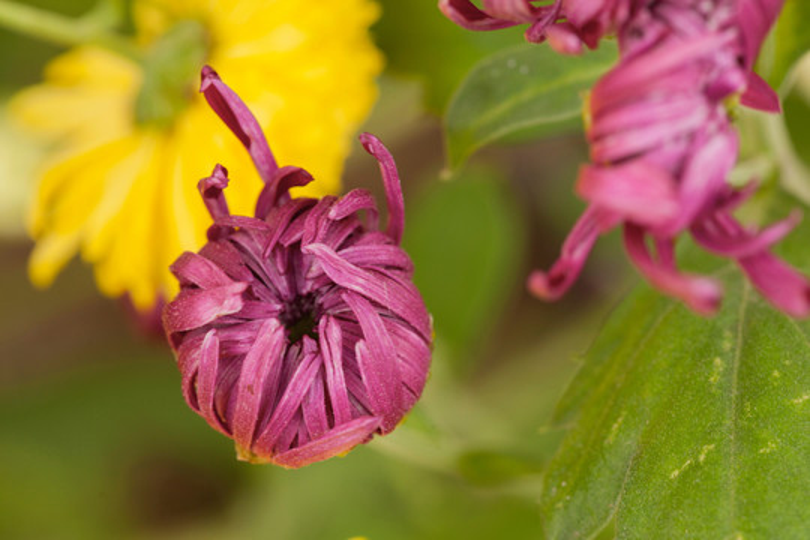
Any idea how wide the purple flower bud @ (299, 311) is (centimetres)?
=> It measures about 1.8 centimetres.
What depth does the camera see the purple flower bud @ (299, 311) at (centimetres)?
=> 11.9 centimetres, roughly.
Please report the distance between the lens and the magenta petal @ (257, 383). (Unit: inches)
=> Approximately 4.4 inches.
